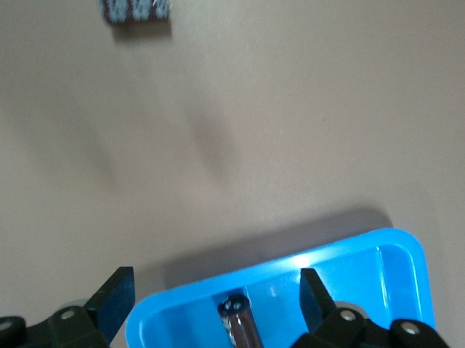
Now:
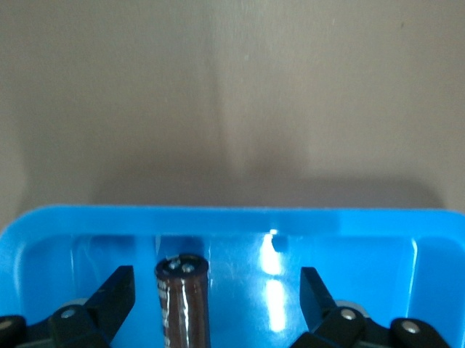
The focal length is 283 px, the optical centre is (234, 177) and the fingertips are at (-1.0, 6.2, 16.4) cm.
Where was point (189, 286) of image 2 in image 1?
[241, 317]
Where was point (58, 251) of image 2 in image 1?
[157, 320]
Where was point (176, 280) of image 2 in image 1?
[232, 316]
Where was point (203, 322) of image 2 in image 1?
[256, 335]
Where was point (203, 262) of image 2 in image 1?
[245, 299]
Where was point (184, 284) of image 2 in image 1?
[238, 317]
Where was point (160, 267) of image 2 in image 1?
[220, 310]
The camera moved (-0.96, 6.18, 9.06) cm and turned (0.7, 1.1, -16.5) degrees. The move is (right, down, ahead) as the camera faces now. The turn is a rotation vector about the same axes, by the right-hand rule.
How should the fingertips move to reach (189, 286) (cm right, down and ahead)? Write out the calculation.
Match in image 1: (241, 317)
Lens distortion: small
Without the rotation = (241, 317) rotated by (-0.7, -1.1, 16.5) degrees = (195, 317)
Parallax in y = 317 - 286 = 31 px
Pixels from centre = 317 - 177 = 140 px
Depth = (focal length * move down - pixels from centre * move ahead) / parallax = (283 * 6.18 - 140 * 9.06) / 31 = (1748.94 - 1268.4) / 31 = 480.54 / 31 = 15.5 cm
Right of the camera = (x - centre x) * depth / focal length = (189 - 234) * 15.5 / 283 = -2.5 cm
Down from the camera = (y - centre y) * depth / focal length = (286 - 177) * 15.5 / 283 = 6.0 cm
Offset = (right, down, depth) - fingertips = (-2.5, 6.0, 15.5) - (-1.0, 6.2, 16.4) = (-1.5, -0.2, -0.9) cm
If I closed now, would that point be between the fingertips? yes
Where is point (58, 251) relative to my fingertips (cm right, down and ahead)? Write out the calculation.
Match in image 1: (157, 320)
Lens distortion: small
Without the rotation = (157, 320) rotated by (-0.7, -1.1, 16.5) degrees = (112, 296)
Parallax in x = 112 - 58 = 54 px
Pixels from centre = 112 - 234 = -122 px
Depth = (focal length * move right - pixels from centre * move ahead) / parallax = (283 * (-0.96) - (-122) * 9.06) / 54 = (-271.68 - (-1105.32)) / 54 = 833.64 / 54 = 15.4 cm
Right of the camera: about -9.7 cm
Down from the camera: about 4.1 cm
Offset = (right, down, depth) - fingertips = (-9.7, 4.1, 15.4) - (-1.0, 6.2, 16.4) = (-8.7, -2.1, -1.0) cm
If I closed now, would that point be between the fingertips? no
